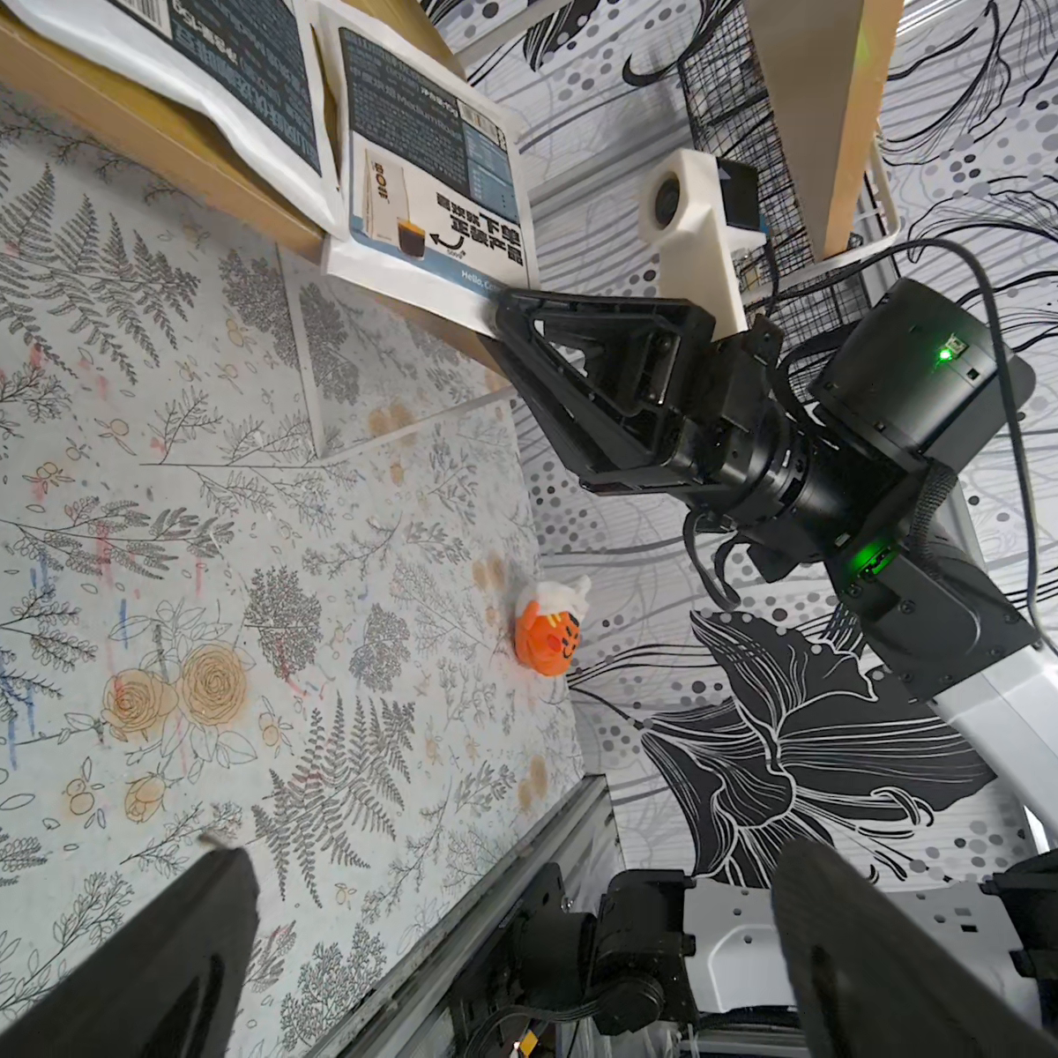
[INFO] the small orange toy near (551, 604) span across: 7.0cm
[INFO] the small orange toy near (551, 604) depth value: 62.5cm
